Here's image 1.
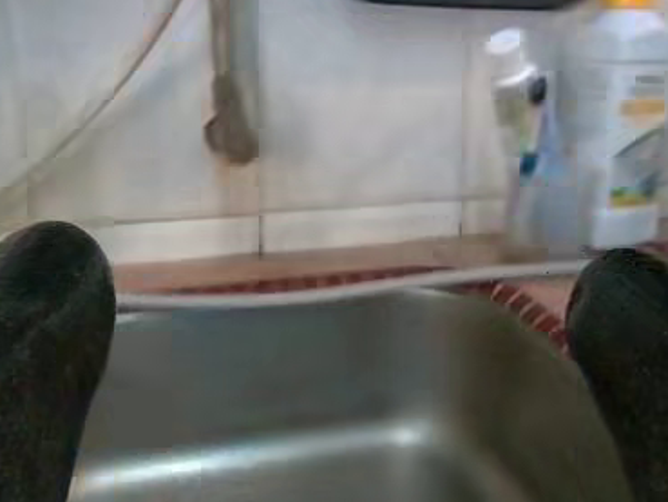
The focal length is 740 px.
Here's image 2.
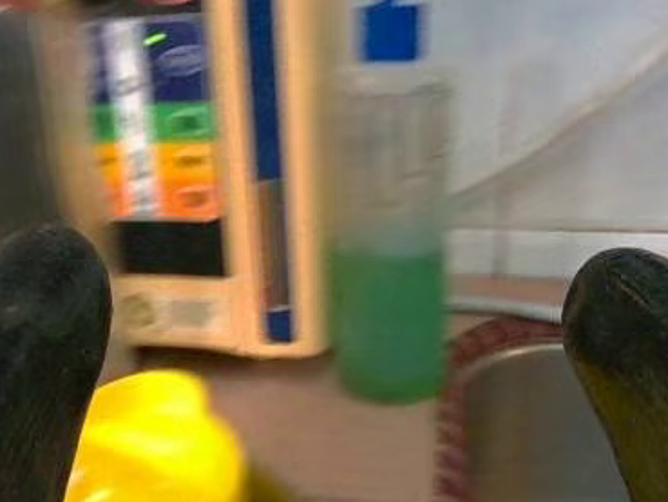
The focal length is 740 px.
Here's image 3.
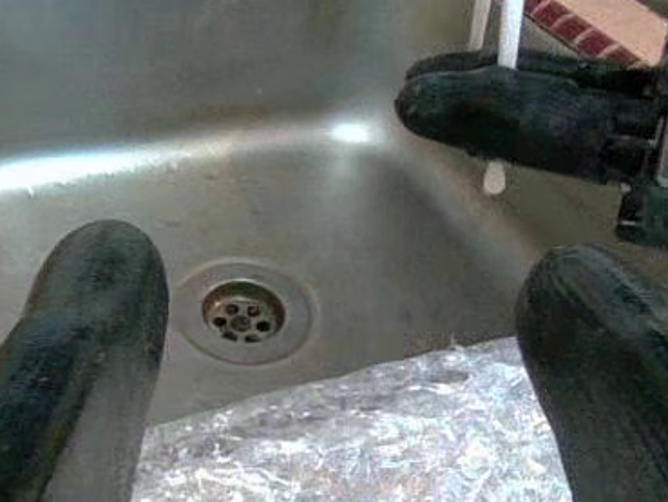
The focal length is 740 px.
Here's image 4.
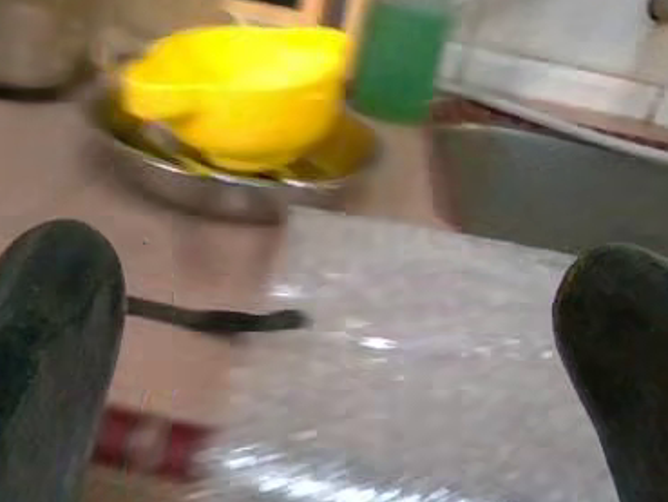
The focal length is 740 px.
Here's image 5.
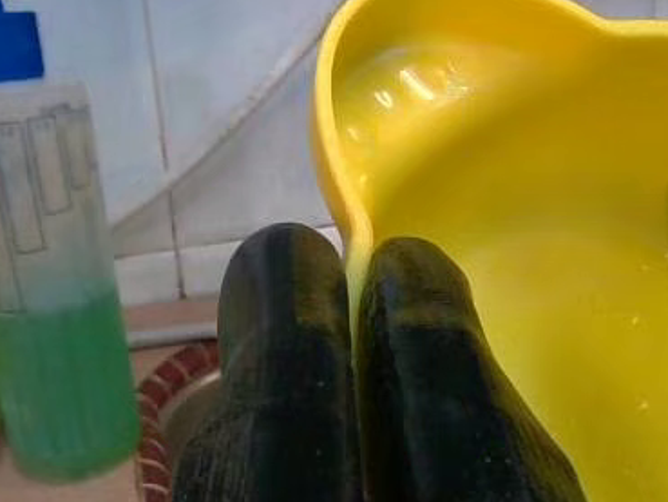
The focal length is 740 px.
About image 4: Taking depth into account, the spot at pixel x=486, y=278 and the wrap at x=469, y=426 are 9.4 cm apart.
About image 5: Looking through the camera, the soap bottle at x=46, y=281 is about 28.0 cm away.
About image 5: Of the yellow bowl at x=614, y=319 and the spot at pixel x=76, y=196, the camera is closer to the yellow bowl at x=614, y=319.
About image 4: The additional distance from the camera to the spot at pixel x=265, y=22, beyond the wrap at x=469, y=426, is 28.7 cm.
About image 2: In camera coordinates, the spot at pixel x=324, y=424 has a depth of 36.1 cm.
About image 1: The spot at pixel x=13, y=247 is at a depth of 8.7 cm.
